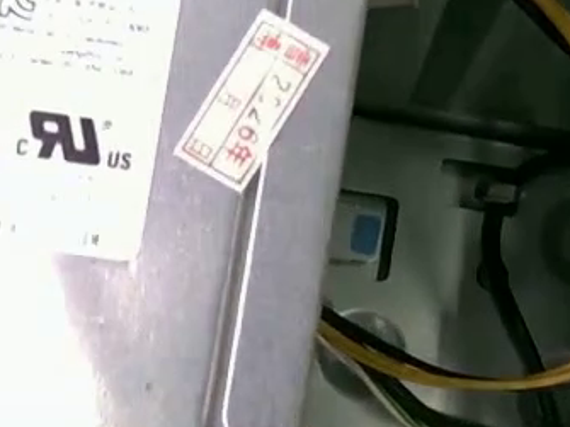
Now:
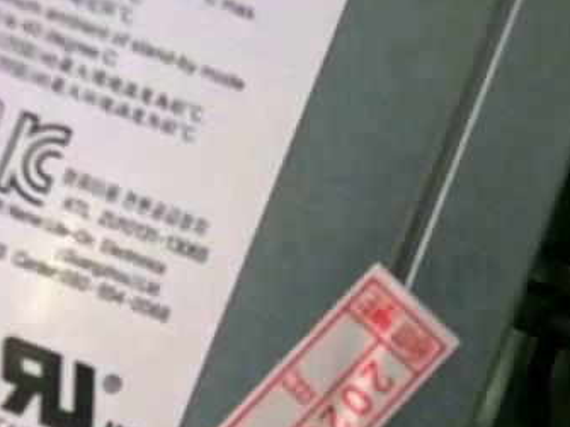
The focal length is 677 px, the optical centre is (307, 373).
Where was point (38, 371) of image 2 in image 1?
[55, 129]
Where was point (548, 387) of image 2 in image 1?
[501, 253]
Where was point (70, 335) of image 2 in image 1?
[71, 101]
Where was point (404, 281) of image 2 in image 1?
[284, 17]
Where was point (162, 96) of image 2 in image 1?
out of view
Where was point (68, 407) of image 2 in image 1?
[81, 147]
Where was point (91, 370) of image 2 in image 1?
[90, 120]
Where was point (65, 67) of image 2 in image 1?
out of view
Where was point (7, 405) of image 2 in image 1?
[40, 155]
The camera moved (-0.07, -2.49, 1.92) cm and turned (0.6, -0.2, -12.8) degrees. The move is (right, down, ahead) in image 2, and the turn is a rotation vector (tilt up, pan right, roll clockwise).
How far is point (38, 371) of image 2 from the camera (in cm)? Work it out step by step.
In image 1: (55, 129)
Lens distortion: small
With the camera's turn undone = (55, 129) rotated by (-0.6, 0.2, 12.8) degrees = (118, 88)
Parallax in y = 88 - 371 = -283 px
Pixels from centre = 88 - 373 = -285 px
Depth = (focal length × move down - pixels from centre × move ahead) / parallax = (677 × (-2.49) - (-285) × 1.92) / (-283) = (-1685.73 - (-547.2)) / (-283) = -1138.53 / (-283) = 4.0 cm
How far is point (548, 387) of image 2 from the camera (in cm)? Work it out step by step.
In image 1: (501, 253)
Lens distortion: small
With the camera's turn undone = (501, 253) rotated by (-0.6, 0.2, 12.8) degrees = (524, 306)
Parallax in y = 306 - 387 = -81 px
Pixels from centre = 306 - 373 = -67 px
Depth = (focal length × move down - pixels from centre × move ahead) / parallax = (677 × (-2.49) - (-67) × 1.92) / (-81) = (-1685.73 - (-128.64)) / (-81) = -1557.09 / (-81) = 19.2 cm
